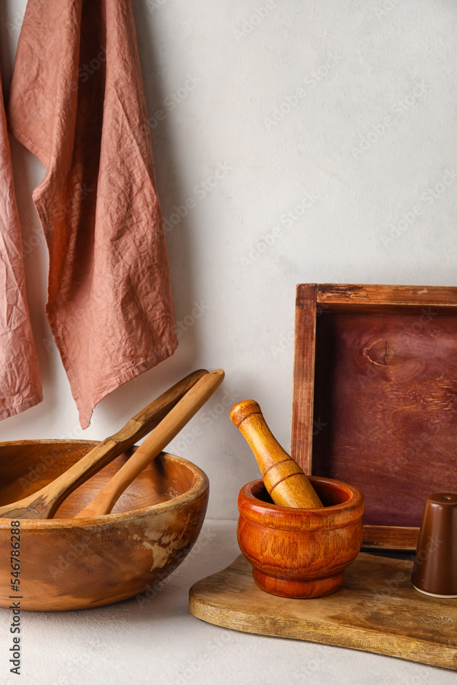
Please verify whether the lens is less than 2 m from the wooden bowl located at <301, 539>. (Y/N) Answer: Y
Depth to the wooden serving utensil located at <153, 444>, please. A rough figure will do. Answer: Estimated at 0.82 m.
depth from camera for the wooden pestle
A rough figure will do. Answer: The camera is 0.77 m from the wooden pestle.
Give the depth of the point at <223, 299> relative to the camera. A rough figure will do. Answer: 0.94 m or so.
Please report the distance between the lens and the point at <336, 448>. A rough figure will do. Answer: Looks like 0.88 m.
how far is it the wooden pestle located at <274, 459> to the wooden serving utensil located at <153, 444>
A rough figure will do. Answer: ~0.13 m
